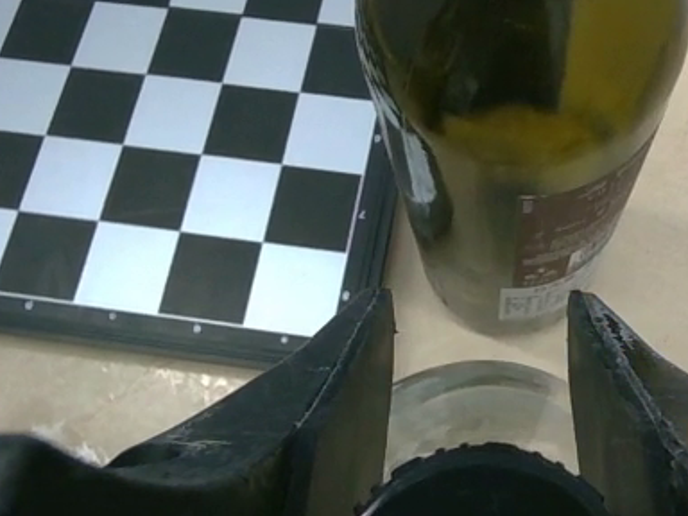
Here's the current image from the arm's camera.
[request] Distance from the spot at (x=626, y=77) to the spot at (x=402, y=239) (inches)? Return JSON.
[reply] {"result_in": 8}
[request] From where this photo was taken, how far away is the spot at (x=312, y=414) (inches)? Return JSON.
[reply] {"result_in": 4}
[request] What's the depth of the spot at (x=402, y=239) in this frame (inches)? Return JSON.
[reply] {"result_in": 13}
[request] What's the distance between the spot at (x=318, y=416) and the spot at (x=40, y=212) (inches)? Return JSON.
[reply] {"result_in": 12}
